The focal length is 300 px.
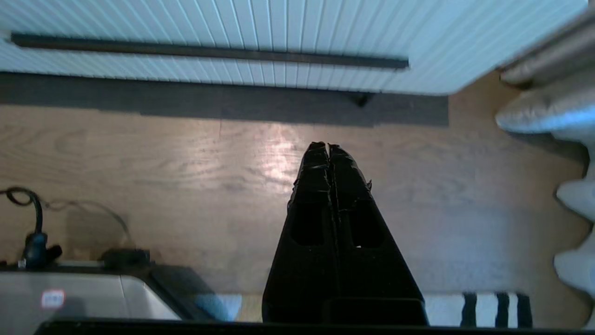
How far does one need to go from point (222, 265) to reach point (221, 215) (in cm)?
11.2

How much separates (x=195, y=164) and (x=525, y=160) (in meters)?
0.807

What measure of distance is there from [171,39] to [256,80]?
0.181m

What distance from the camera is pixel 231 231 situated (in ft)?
2.245

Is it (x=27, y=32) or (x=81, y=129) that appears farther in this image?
(x=81, y=129)

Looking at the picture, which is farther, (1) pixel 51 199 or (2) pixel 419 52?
(1) pixel 51 199

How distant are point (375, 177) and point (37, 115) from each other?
0.806 metres

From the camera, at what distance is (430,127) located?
0.728 meters

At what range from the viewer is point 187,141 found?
70.1cm

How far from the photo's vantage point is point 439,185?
0.714 meters

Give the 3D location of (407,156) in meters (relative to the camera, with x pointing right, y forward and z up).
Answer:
(0.263, 0.718, 0.026)

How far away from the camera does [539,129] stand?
67.0 cm

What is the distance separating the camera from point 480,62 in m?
0.468

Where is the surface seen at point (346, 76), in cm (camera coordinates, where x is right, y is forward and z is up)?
(8.7, 53.9, 16.5)

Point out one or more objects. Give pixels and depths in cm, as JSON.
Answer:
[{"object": "bar handle", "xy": [209, 50], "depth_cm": 45.2}]

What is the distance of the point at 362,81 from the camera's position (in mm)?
561

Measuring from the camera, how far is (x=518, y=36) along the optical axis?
399 mm
